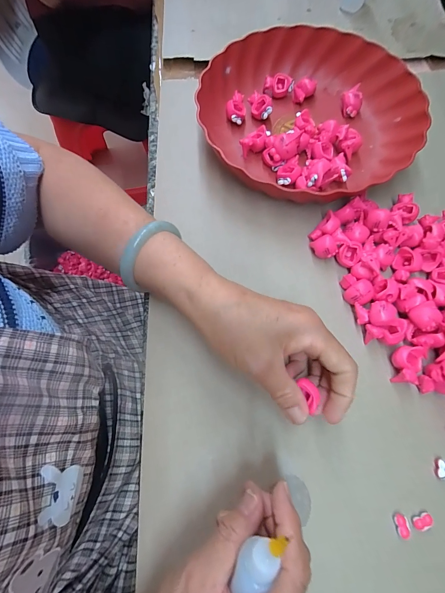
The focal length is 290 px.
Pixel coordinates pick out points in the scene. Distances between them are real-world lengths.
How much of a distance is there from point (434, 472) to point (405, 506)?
3.7cm

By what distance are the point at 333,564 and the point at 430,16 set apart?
2.329 feet

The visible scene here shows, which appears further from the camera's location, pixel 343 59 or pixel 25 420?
pixel 343 59

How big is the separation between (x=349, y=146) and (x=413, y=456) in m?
0.315

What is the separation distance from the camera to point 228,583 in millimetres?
170

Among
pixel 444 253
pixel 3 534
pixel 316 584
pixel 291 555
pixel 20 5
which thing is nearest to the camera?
pixel 3 534

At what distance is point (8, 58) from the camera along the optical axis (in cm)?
71.3

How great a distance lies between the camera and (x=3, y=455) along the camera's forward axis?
0.155 m

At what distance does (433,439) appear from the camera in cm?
24.8

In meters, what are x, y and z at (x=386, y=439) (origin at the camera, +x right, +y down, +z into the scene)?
(0.141, 0.123, 0.252)

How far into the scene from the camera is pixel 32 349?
0.175 metres

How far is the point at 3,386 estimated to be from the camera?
0.159 meters

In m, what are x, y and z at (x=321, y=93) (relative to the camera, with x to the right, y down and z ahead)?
(0.135, -0.277, 0.389)

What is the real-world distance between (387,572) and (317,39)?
21.82 inches

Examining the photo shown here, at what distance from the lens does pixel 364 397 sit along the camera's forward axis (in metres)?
0.263

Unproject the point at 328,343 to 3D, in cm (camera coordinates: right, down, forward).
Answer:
(7.2, 3.1, 19.7)

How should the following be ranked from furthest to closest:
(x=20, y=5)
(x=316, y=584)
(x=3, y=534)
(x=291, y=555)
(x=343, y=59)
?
1. (x=20, y=5)
2. (x=343, y=59)
3. (x=316, y=584)
4. (x=291, y=555)
5. (x=3, y=534)

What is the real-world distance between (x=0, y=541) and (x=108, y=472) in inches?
5.28

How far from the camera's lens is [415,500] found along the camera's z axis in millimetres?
232

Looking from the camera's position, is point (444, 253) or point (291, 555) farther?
point (444, 253)

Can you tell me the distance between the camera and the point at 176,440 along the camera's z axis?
0.249 meters

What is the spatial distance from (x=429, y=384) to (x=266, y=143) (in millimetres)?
289

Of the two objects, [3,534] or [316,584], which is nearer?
[3,534]
